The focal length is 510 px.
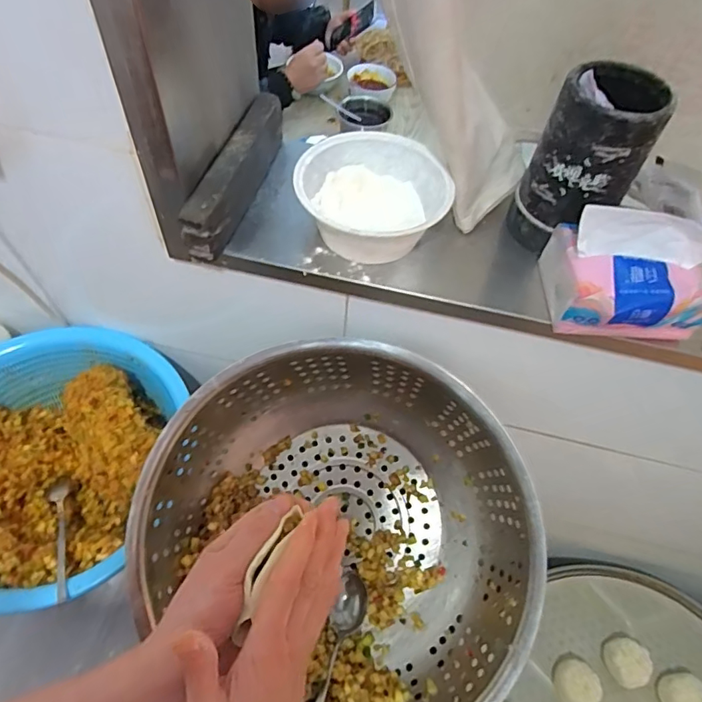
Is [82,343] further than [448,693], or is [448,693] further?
[82,343]

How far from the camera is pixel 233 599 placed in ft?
1.085

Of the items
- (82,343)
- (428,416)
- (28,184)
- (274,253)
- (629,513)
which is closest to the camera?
(274,253)

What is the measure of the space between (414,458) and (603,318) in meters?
0.275

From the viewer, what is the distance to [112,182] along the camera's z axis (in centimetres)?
76.2

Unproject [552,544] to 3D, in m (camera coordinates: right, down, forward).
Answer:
(0.368, 0.352, 0.929)

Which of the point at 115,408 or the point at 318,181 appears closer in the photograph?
the point at 318,181

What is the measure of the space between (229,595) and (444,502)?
329 mm

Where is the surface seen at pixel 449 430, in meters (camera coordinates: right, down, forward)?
(0.112, 0.090, 0.578)

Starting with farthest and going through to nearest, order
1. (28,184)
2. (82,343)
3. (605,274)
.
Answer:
(28,184) > (82,343) > (605,274)

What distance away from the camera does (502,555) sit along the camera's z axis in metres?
0.541

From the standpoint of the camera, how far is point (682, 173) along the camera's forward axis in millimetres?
441

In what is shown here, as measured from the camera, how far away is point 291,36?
4.872 feet

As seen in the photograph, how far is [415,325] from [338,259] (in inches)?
15.33

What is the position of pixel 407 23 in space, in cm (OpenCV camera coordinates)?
(4.1, -23.9, 36.8)

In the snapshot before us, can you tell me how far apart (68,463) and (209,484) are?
207mm

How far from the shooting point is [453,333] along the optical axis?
0.839 meters

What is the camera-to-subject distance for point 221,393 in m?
0.539

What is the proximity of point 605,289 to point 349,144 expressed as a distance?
0.896ft

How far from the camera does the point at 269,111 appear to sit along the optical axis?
52.0cm

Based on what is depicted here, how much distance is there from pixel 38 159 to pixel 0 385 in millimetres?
316

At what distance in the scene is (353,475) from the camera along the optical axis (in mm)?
609

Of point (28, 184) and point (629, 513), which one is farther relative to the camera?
point (629, 513)
